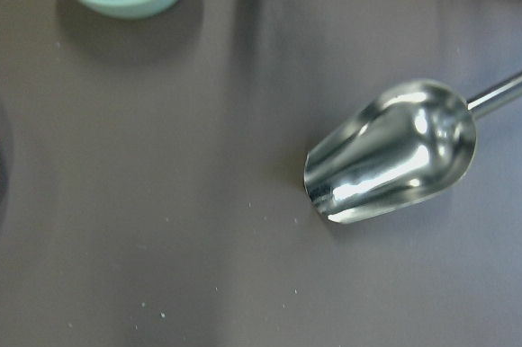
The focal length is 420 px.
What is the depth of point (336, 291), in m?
0.372
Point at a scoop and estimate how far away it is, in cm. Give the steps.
Pixel: (406, 147)
Edges: (404, 83), (467, 167)
Apparent size = sqrt((467 - 404)^2 + (167 - 83)^2) = 105 px
Physical size: about 8.9 cm
Depth = focal length * physical size / apparent size = 420 * 8.9 / 105 = 35.6 cm
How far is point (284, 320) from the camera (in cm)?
36.8
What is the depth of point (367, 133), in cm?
36.0
